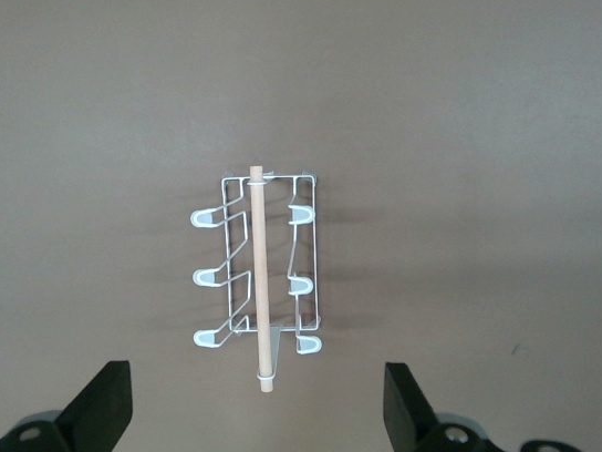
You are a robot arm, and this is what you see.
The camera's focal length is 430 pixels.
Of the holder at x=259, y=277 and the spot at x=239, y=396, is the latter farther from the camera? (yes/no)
yes
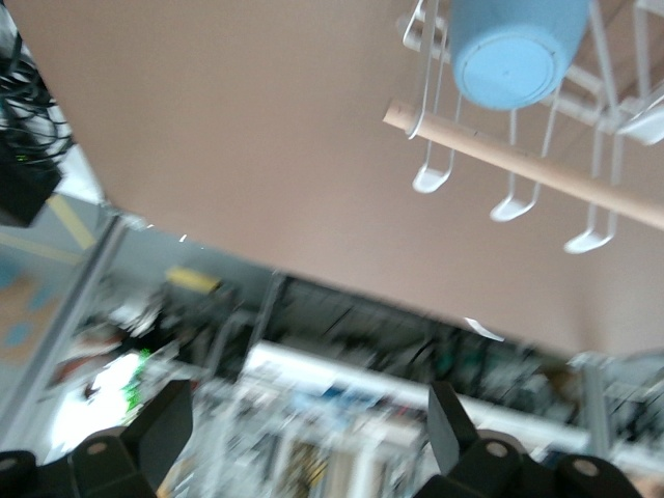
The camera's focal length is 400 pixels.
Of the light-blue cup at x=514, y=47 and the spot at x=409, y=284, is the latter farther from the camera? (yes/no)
yes
